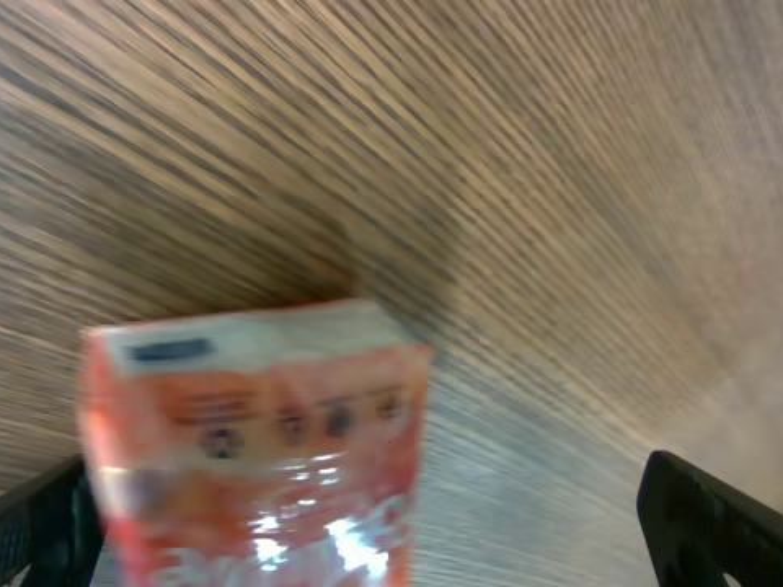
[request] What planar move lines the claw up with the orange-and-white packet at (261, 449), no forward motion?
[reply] Left 0.6 inches, then up 0.7 inches.
